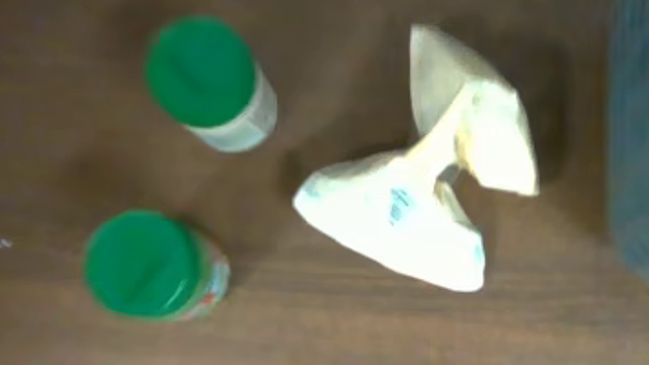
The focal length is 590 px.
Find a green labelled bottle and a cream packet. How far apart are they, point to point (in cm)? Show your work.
Green labelled bottle: pixel (208, 84), depth ≈ 37.6 cm
Cream packet: pixel (376, 201), depth ≈ 38.4 cm
Difference in the image plane ≈ 13.0 cm
Depth difference = 38.4 - 37.6 = 0.8 cm
Total distance = √(difference in the image plane² + depth difference²) = √(13.0² + 0.8²) = 13.0 cm
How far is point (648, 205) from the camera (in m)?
0.302
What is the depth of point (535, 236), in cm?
43.3
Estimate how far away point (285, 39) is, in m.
0.458
